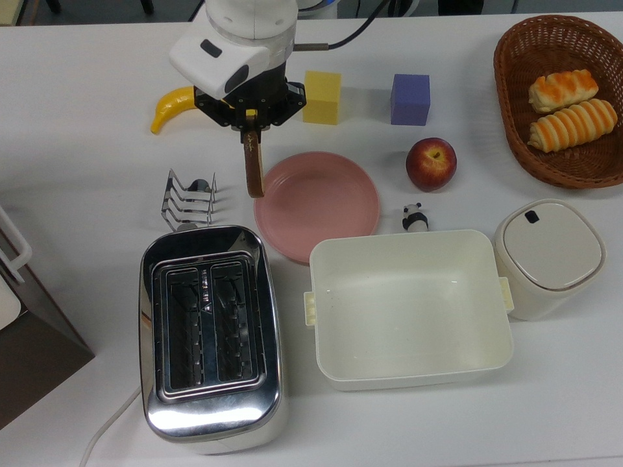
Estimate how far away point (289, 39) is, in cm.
56.7
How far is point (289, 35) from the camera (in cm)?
56.1
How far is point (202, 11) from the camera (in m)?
0.553
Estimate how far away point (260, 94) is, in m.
0.627
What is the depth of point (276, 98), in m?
0.677
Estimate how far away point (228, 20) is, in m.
0.526
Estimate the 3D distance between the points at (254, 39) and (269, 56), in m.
0.031
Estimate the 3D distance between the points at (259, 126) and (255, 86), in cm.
11.1
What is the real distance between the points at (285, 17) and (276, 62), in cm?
5.4
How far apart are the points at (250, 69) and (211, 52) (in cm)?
3.9
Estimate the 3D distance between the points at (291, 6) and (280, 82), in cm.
10.9
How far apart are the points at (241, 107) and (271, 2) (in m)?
0.189
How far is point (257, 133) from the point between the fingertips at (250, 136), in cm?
2.7
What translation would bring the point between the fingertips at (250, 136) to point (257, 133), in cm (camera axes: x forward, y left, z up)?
-2.4, -1.4, -0.1
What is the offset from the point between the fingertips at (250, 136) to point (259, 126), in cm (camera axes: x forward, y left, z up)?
-4.2, -1.9, 0.6
